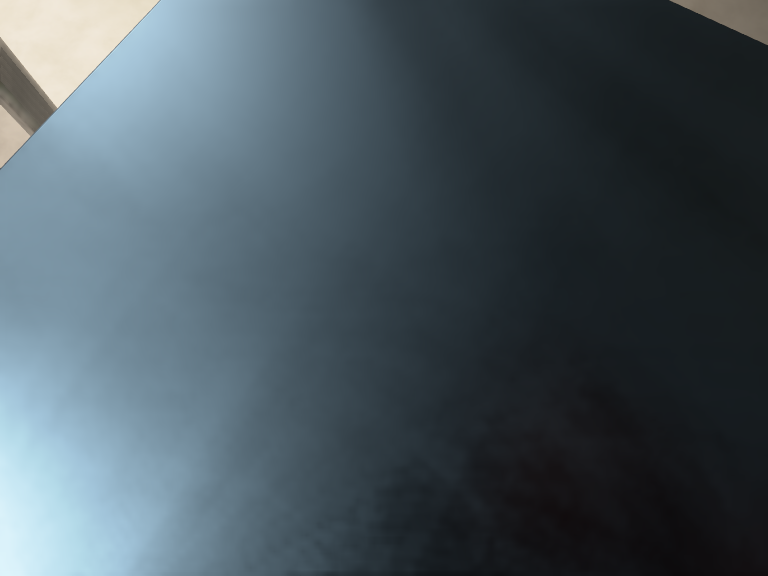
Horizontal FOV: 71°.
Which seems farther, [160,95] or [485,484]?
[160,95]

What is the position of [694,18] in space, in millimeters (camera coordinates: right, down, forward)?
(325, -282, 568)

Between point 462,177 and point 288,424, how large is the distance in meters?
0.261

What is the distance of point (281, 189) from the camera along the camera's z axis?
0.475m

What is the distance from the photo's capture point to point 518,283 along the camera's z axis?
18.11 inches

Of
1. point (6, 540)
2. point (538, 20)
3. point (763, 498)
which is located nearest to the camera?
point (6, 540)

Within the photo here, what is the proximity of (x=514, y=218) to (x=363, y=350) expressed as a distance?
178mm

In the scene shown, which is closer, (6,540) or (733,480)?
(6,540)

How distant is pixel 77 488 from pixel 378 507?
21.6cm

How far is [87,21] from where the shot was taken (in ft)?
7.120

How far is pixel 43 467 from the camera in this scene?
392mm

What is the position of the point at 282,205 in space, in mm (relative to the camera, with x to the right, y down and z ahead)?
(-88, -72, 471)

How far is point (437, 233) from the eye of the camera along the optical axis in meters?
0.471

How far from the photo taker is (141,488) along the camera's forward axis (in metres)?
0.392

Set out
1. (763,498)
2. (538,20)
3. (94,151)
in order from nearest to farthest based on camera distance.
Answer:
1. (763,498)
2. (94,151)
3. (538,20)

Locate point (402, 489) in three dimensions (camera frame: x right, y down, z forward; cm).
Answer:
(1.4, 14.9, 40.2)

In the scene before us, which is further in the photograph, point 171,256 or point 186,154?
point 186,154

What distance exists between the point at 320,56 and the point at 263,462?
374 mm

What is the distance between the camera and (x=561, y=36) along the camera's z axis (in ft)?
1.803

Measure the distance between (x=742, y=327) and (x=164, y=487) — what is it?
1.573 feet

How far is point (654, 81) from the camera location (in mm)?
538

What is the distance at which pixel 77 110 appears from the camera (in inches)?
19.26

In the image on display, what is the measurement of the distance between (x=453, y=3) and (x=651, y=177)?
0.264 meters
